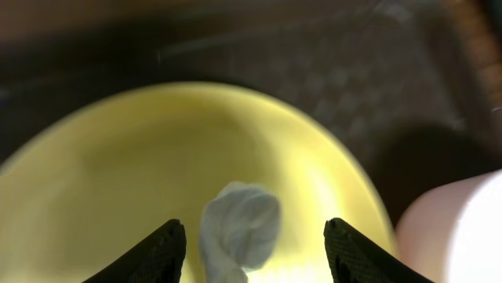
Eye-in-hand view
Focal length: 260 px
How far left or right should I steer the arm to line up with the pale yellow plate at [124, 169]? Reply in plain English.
To line the gripper up with the pale yellow plate at [124, 169], it needs to move 6.1 centimetres left.

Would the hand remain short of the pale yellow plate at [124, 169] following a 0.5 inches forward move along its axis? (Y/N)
Y

